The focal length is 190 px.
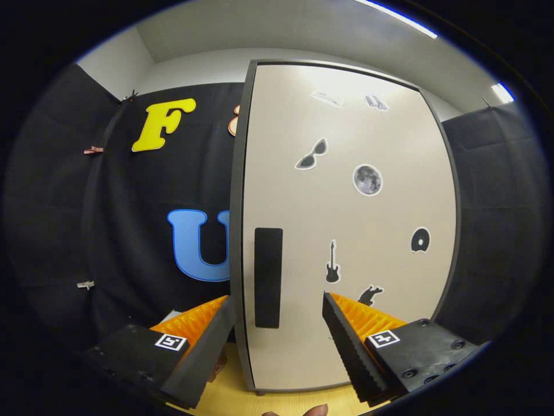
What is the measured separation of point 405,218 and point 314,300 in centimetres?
18.2

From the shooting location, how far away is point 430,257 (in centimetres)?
21.9

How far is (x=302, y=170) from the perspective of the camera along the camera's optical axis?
22.6 cm

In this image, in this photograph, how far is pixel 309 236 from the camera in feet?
0.73

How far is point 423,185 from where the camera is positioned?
226 millimetres

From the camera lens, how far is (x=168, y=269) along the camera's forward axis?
0.67 m

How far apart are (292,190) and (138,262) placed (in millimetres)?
845

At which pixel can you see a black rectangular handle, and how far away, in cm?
(268, 277), 21.4 cm

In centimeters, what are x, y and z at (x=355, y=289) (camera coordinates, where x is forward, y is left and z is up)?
(21.9, -10.7, -12.5)

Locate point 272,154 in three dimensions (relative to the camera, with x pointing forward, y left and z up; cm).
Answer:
(22.6, 0.5, 7.6)

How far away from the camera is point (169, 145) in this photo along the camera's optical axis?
2.323ft

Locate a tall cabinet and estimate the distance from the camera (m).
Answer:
(349, 231), 0.223 m

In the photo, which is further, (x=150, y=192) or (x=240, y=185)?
(x=150, y=192)

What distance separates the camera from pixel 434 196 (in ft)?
0.74

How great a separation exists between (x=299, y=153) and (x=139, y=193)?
0.80 metres

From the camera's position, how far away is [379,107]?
0.764ft

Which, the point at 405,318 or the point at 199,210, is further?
the point at 199,210

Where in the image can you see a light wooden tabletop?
(234, 396)

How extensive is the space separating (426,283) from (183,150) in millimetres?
922

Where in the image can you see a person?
(317, 411)
